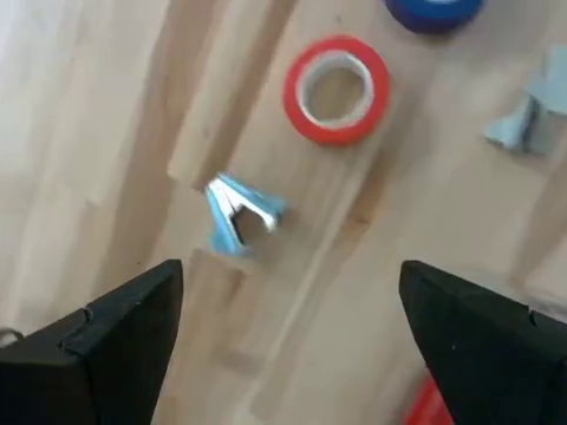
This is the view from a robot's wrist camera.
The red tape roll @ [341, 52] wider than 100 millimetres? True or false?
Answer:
False.
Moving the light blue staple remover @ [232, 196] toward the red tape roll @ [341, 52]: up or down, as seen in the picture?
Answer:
Up.
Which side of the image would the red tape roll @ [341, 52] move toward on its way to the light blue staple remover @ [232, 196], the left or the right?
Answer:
Left.
